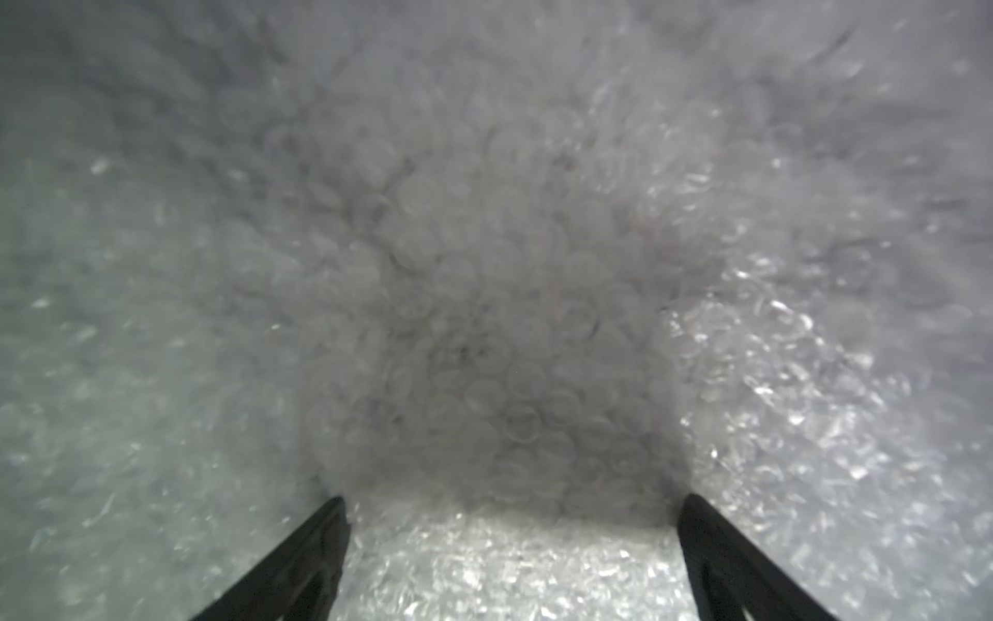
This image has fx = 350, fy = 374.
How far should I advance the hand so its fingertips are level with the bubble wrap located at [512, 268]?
0.8 centimetres.
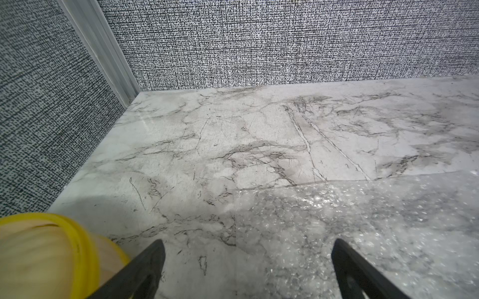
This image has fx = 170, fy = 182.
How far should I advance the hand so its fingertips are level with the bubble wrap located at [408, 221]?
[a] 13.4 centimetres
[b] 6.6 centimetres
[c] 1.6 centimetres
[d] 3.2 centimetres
b
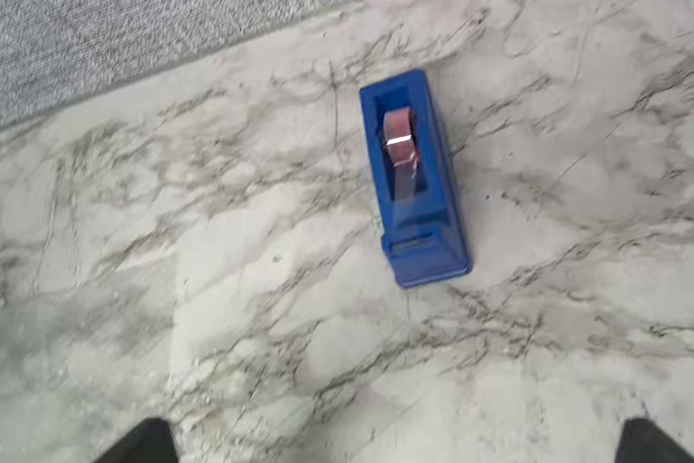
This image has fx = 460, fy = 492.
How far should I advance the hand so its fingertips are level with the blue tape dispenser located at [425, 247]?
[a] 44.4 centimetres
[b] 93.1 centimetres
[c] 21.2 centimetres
c
